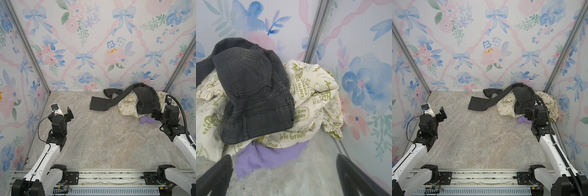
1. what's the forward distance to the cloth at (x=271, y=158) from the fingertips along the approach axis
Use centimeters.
11.4 cm
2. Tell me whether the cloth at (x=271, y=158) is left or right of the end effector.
left
